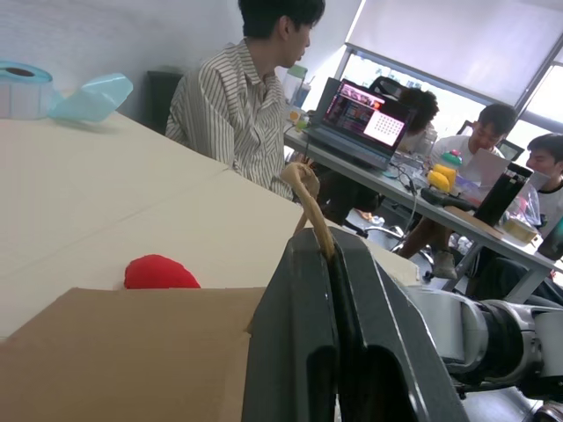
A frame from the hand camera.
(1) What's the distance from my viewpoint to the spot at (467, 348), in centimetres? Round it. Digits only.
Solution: 27
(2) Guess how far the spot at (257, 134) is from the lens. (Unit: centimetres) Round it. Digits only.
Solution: 102
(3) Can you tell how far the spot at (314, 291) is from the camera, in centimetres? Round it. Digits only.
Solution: 6
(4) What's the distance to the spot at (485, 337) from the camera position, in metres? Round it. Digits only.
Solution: 0.27
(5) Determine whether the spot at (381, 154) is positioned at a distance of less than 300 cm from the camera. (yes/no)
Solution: Yes.
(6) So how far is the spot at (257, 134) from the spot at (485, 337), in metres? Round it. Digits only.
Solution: 0.86
